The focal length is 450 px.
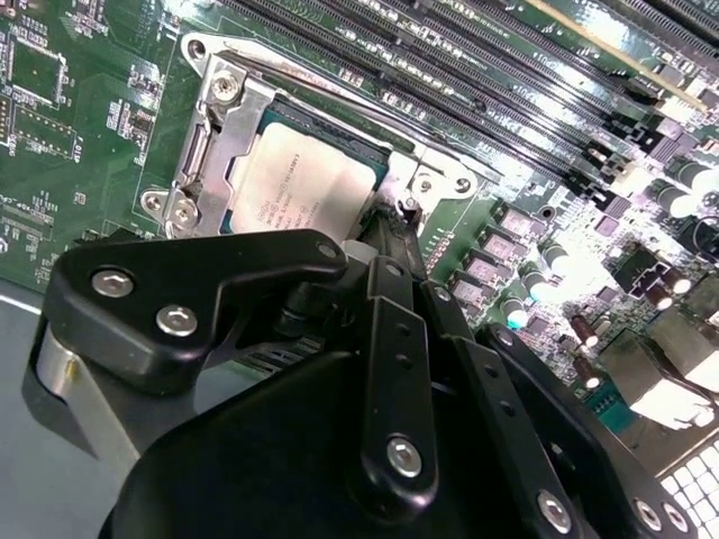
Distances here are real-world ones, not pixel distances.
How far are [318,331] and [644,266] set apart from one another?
0.397 feet

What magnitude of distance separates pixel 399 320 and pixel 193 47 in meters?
0.11

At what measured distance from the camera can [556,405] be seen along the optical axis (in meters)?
0.10

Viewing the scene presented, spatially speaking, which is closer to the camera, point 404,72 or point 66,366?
point 66,366

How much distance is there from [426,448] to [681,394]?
0.14 m

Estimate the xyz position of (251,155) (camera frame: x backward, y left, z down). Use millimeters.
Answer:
(-144, 35, -36)

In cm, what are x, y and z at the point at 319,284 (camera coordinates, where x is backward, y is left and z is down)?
(-11.0, 0.9, 0.5)

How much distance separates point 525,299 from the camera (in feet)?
0.57

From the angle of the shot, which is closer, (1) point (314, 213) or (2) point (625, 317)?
(1) point (314, 213)

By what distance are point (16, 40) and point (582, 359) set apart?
9.20 inches

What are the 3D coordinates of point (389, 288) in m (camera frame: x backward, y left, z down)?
(-0.112, -0.008, 0.006)

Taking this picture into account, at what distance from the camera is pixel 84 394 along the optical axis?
0.235 ft

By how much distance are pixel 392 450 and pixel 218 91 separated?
118mm

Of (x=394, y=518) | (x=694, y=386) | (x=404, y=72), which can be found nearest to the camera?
(x=394, y=518)

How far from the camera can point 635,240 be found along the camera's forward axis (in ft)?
0.53

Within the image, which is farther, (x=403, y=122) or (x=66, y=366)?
(x=403, y=122)

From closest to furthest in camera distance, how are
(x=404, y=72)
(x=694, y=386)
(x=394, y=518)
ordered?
1. (x=394, y=518)
2. (x=404, y=72)
3. (x=694, y=386)

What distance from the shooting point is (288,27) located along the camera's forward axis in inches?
5.09

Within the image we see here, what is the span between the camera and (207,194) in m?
0.15

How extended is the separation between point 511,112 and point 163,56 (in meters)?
0.11

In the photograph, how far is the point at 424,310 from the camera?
0.12 meters

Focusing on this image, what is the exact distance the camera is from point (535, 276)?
0.17 meters

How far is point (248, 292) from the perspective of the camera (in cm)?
9.5
